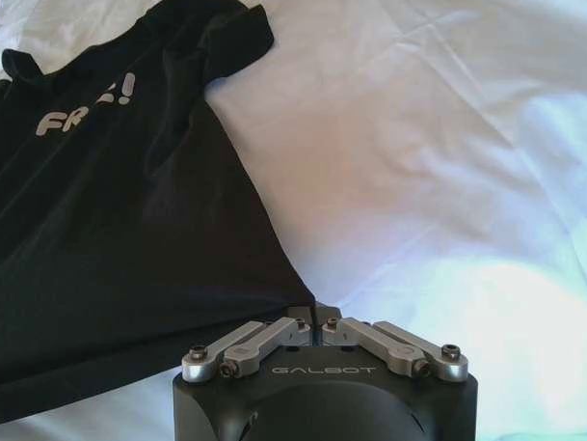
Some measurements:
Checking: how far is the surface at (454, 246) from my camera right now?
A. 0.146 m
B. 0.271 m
B
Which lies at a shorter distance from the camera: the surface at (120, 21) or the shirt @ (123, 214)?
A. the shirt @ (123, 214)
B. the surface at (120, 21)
A
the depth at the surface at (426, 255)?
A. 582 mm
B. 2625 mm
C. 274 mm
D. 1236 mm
C
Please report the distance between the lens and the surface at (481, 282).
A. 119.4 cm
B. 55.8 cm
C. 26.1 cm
C
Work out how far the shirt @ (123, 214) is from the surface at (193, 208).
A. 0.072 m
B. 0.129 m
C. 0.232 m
A
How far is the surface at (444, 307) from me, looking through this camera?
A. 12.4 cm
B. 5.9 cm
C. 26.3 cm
C
